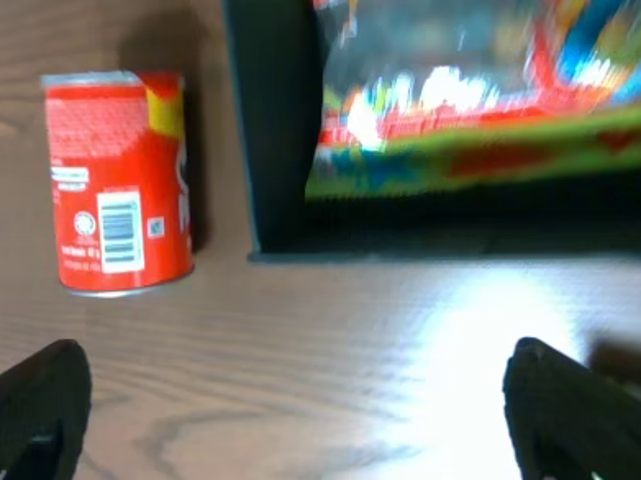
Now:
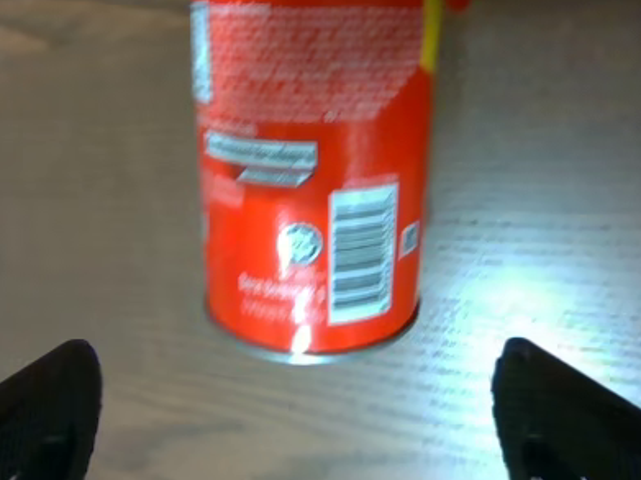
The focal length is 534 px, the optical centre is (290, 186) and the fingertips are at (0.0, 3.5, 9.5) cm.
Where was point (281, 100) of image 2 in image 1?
[70, 145]
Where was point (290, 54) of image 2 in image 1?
[72, 122]
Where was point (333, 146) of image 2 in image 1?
[96, 169]
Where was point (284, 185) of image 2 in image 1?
[74, 190]
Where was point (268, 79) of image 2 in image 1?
[63, 135]
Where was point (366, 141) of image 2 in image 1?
[114, 167]
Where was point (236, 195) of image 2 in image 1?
[58, 198]
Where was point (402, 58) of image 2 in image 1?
[132, 123]
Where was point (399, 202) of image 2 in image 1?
[141, 202]
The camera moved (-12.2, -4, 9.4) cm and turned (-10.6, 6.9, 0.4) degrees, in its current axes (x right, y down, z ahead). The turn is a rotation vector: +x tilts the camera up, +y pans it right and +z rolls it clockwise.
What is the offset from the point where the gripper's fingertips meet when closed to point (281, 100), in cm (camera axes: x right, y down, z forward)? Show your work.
In image 1: (70, 145)
Lens distortion: small
Corrected for the turn = (70, 145) rotated by (10.6, -6.9, -0.4) degrees = (-19, 39)
Parallax in x = -19 - 281 = -300 px
Pixels from centre = -19 - 290 = -309 px
Depth = (focal length × move right - pixels from centre × move ahead) / parallax = (534 × (-12.2) - (-309) × 9.4) / (-300) = (-6514.8 - (-2904.6)) / (-300) = -3610.2 / (-300) = 12.0 cm
Right of the camera = (x - centre x) × depth / focal length = (281 - 290) × 12.0 / 534 = -0.2 cm
Down from the camera = (y - centre y) × depth / focal length = (100 - 186) × 12.0 / 534 = -1.9 cm
From the fingertips = (right, down, depth) - fingertips = (-0.2, -1.9, 12.0) - (0.0, 3.5, 9.5) = (-0.2, -5.4, 2.5) cm
Is that point where the fingertips would close? no
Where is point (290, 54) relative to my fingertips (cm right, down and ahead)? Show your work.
In image 1: (72, 122)
Lens distortion: small
Corrected for the turn = (72, 122) rotated by (10.6, -6.9, -0.4) degrees = (-20, 13)
Parallax in x = -20 - 290 = -310 px
Pixels from centre = -20 - 290 = -310 px
Depth = (focal length × move right - pixels from centre × move ahead) / parallax = (534 × (-12.2) - (-310) × 9.4) / (-310) = (-6514.8 - (-2914)) / (-310) = -3600.8 / (-310) = 11.6 cm
Right of the camera = (x - centre x) × depth / focal length = (290 - 290) × 11.6 / 534 = 0.0 cm
Down from the camera = (y - centre y) × depth / focal length = (54 - 186) × 11.6 / 534 = -2.9 cm
From the fingertips = (right, down, depth) - fingertips = (0.0, -2.9, 11.6) - (0.0, 3.5, 9.5) = (0.0, -6.4, 2.1) cm
Is that point where the fingertips would close? no
